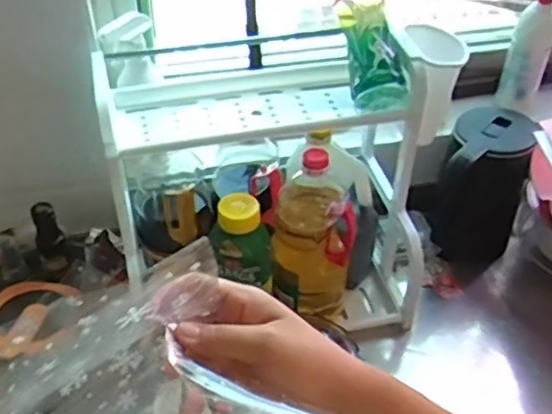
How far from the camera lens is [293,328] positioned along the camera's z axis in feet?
1.378

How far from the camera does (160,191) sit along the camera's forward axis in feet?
2.836

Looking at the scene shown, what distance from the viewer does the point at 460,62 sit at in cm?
81.2

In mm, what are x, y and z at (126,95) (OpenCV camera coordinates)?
(-195, -144, 859)

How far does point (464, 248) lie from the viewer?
1.146 metres

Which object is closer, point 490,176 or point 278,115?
point 278,115

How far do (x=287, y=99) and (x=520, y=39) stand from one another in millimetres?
420

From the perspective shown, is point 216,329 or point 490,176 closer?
point 216,329

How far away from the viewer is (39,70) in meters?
0.877

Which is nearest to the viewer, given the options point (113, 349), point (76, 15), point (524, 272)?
point (113, 349)

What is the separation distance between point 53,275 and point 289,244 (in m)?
0.337

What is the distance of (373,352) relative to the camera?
1.086m

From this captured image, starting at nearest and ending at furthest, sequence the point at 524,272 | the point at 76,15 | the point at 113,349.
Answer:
the point at 113,349 < the point at 76,15 < the point at 524,272

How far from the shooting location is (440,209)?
111.9 cm

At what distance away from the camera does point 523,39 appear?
1.051 metres

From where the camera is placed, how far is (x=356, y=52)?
0.809m

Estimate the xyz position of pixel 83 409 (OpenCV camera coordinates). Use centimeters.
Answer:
(-11.5, 12.1, 37.9)

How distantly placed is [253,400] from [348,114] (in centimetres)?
51.3

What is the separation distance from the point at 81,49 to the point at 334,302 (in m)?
0.500

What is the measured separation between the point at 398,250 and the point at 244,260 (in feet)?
0.933

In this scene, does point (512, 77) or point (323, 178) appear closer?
point (323, 178)

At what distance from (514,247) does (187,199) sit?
1.741 feet

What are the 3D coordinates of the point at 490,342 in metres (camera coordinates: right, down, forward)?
(0.311, 0.197, 0.953)
